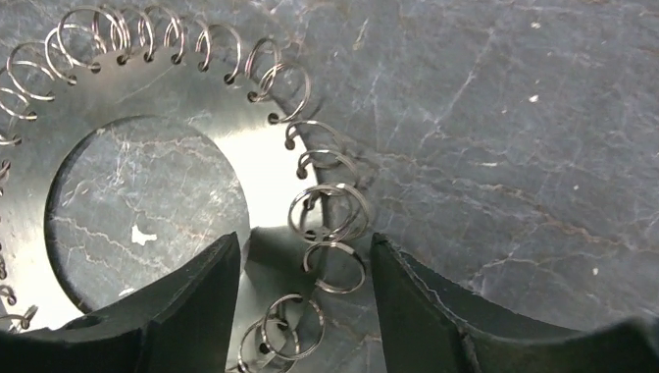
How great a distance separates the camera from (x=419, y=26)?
157 millimetres

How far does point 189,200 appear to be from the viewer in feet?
0.53

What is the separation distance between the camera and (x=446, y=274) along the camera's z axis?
0.15 meters

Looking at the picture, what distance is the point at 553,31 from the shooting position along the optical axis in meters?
0.15

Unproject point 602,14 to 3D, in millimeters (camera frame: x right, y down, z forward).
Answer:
(95, -60, 152)

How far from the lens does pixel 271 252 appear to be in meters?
0.16

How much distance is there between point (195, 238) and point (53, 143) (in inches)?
2.85

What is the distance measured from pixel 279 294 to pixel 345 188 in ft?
0.15

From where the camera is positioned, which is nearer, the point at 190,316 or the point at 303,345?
the point at 190,316

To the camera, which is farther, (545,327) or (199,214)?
(199,214)

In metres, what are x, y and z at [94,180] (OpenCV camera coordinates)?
(-0.095, -0.003, 0.166)

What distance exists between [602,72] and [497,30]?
1.50 inches

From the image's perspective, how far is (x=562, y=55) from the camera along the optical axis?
0.500ft

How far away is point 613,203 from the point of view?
0.15 metres

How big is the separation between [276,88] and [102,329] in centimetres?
11.2

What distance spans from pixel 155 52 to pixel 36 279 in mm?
104

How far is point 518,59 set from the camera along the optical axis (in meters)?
0.15

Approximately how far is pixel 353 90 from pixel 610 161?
0.302 ft

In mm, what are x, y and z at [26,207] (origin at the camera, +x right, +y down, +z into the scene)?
(-125, 9, 168)

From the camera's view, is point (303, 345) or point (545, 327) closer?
point (545, 327)

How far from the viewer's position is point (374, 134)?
0.515 feet
